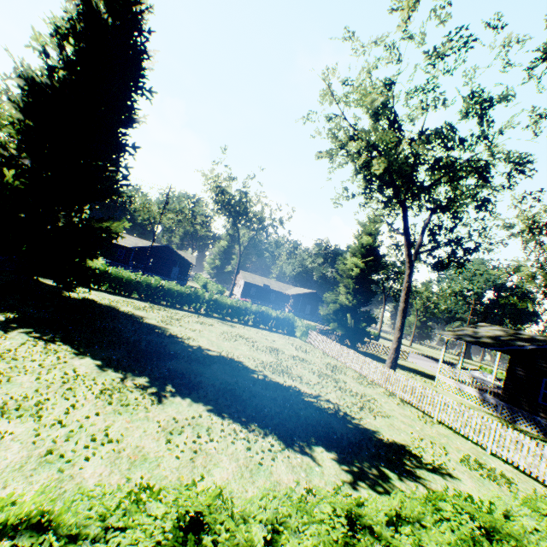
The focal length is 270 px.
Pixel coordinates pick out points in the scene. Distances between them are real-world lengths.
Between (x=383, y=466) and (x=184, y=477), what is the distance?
590 centimetres

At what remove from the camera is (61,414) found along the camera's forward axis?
20.6 feet

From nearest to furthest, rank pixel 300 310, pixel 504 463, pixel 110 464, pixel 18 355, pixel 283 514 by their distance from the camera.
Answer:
pixel 283 514, pixel 110 464, pixel 18 355, pixel 504 463, pixel 300 310

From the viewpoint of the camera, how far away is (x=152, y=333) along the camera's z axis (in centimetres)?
1477

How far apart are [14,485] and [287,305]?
5795 cm

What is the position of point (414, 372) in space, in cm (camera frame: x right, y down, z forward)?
(1483, 1041, 2884)

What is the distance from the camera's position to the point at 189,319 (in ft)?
72.3

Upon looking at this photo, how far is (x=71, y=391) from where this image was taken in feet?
23.9

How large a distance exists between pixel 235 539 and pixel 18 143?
22.0m

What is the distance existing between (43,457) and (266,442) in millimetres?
4929

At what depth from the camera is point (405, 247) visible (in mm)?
19844

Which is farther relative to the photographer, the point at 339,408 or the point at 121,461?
the point at 339,408

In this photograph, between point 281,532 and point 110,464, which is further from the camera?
point 110,464

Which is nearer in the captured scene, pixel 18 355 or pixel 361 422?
pixel 18 355

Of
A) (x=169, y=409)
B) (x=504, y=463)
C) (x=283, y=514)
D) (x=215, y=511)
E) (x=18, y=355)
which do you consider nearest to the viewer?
(x=215, y=511)

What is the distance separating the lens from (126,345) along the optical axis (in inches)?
466

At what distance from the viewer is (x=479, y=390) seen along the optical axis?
2233 centimetres

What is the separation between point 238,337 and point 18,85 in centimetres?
1871

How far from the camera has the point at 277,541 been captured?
8.98 feet

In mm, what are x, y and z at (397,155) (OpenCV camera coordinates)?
(8817, -8332, 19391)

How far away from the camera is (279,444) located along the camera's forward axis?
7.62 m

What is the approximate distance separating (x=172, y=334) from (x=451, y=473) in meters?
13.9

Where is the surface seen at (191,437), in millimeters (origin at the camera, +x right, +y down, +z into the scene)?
(-2053, 4075, 6809)
